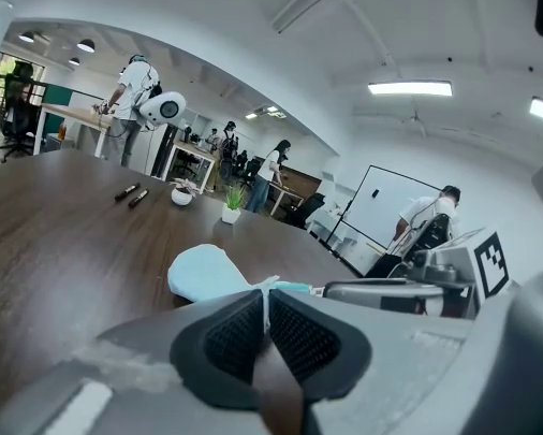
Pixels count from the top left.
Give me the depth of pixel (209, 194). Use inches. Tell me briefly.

It's 119.6 in away.

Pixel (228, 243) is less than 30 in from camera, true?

Yep.

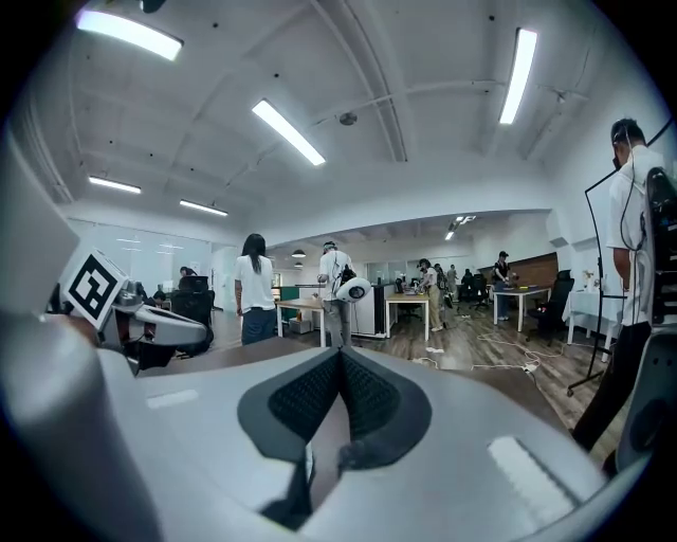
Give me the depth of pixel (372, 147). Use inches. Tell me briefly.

It's 98.1 in away.

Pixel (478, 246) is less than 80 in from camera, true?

Nope.

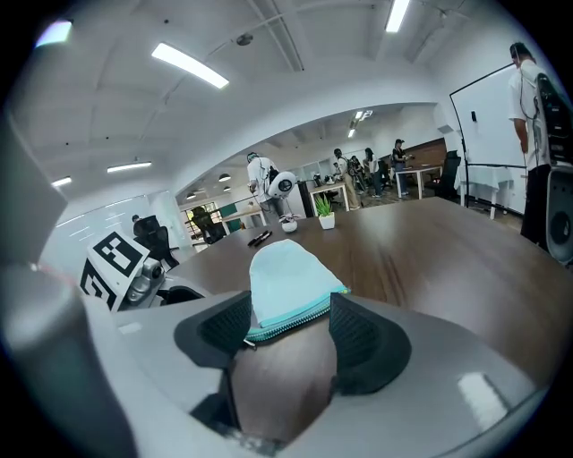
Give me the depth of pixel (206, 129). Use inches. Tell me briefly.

It's 110.5 in away.

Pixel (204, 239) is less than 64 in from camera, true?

Nope.

